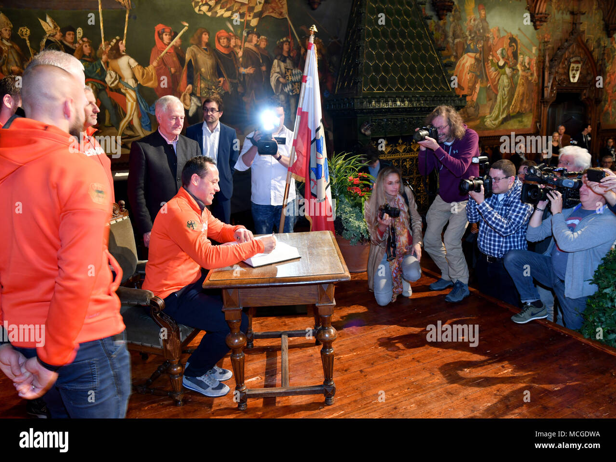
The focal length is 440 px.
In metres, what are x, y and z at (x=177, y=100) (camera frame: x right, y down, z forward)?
(-1.06, -1.06, 3.62)

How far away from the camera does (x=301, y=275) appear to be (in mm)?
2613

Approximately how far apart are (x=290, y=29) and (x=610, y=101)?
963cm

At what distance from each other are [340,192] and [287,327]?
7.10 feet

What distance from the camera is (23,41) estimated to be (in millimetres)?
6074

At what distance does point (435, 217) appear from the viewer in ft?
15.5

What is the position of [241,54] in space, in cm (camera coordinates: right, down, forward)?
(-109, -292, 735)

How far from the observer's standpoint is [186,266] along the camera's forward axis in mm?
2991

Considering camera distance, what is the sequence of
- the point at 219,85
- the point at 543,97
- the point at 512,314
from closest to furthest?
the point at 512,314, the point at 219,85, the point at 543,97

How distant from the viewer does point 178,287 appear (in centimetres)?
295

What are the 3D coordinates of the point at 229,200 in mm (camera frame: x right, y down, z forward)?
(-775, -301, 4398)

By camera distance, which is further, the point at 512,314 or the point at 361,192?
the point at 361,192

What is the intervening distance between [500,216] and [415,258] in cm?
94

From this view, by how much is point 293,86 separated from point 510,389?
20.4ft

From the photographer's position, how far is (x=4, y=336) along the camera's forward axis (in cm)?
152

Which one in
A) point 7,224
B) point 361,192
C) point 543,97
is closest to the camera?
point 7,224

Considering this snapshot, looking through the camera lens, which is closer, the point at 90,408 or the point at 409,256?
the point at 90,408

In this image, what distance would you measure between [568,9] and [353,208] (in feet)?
31.5

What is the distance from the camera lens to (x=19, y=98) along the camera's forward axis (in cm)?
309

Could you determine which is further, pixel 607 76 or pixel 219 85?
pixel 607 76

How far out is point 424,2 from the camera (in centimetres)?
810

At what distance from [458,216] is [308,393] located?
2.58 meters

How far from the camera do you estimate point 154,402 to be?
2992 millimetres
